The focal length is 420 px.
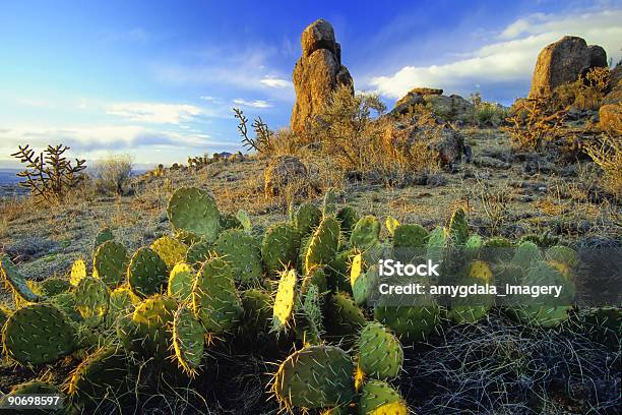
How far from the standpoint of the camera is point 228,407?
1861mm

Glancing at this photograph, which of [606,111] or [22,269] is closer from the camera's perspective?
[22,269]

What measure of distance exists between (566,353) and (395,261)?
2.75 feet

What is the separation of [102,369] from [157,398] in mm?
276

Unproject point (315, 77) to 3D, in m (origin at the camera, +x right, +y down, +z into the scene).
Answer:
(0.20, -5.69, 18.59)

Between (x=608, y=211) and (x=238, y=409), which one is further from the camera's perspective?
(x=608, y=211)

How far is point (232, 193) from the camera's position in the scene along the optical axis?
8.34 m

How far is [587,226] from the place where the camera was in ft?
14.0

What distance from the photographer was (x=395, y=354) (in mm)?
1598

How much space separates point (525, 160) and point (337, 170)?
13.1 ft

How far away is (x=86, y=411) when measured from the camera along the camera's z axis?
1.81 m

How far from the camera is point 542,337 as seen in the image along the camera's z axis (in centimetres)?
198

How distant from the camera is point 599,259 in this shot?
2.82 meters

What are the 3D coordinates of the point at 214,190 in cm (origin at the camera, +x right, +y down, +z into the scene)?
(-213, -37, 939)

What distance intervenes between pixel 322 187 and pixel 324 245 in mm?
5215

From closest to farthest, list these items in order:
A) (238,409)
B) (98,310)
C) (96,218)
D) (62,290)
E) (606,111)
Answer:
(238,409) < (98,310) < (62,290) < (96,218) < (606,111)

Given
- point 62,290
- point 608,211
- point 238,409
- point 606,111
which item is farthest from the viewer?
point 606,111

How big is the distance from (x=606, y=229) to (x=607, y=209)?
25.2 inches

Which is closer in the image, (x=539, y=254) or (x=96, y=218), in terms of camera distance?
(x=539, y=254)

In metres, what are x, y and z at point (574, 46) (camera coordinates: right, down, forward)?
(11.87, -7.25, 19.05)

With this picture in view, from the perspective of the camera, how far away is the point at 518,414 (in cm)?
164

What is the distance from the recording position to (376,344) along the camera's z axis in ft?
5.37

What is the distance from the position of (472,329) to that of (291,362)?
3.37 feet
